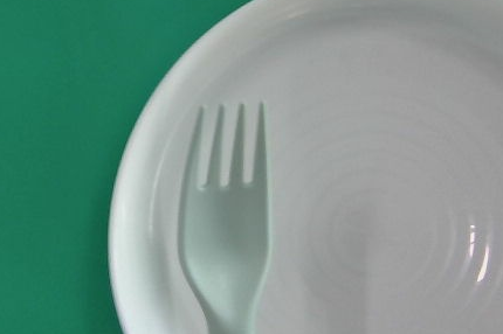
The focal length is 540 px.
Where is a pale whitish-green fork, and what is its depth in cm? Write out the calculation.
Pixel: (224, 220)
Edges: (179, 244), (269, 244)
Size in the image = 269 − 179 = 90 px
Actual size ≈ 2.8 cm
Depth = focal length × actual size / size in the image = 540 × 2.8 / 90 = 16.8 cm
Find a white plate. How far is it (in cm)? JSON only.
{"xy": [411, 83], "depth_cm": 19.5}
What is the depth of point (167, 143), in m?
0.192
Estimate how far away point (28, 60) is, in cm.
19.1
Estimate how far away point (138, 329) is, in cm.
19.2
